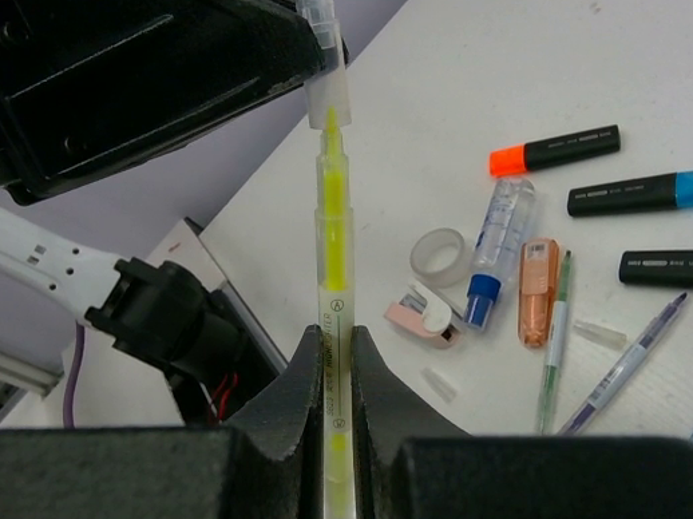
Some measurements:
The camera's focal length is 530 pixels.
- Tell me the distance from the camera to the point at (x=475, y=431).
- 36.2 centimetres
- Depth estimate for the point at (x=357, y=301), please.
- 49.2 centimetres
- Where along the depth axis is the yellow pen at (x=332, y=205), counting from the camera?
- 12.8 centimetres
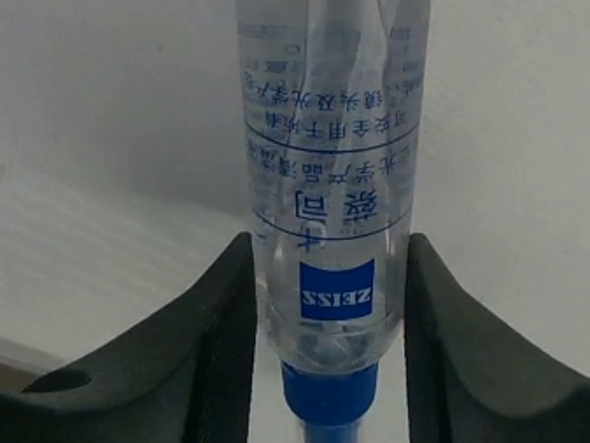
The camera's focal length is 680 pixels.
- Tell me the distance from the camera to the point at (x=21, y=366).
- 18.5 centimetres
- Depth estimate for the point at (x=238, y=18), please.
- 11.1 centimetres
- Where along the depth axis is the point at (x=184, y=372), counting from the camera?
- 8.3 centimetres
